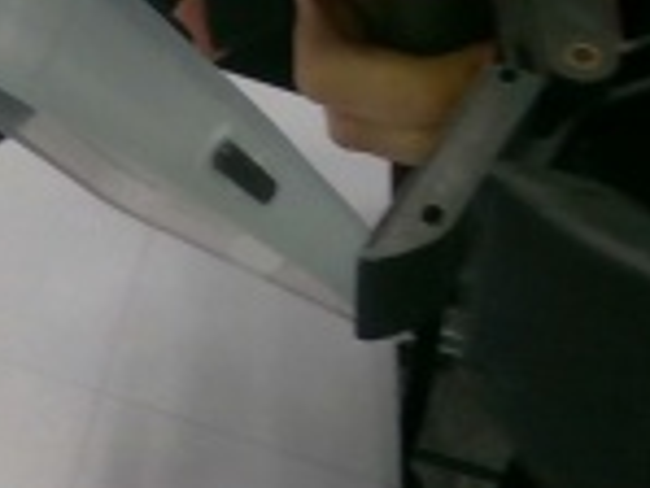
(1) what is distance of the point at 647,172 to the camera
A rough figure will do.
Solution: 30 centimetres
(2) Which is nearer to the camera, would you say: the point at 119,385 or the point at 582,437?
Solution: the point at 582,437
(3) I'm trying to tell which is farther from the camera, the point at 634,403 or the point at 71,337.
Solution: the point at 71,337
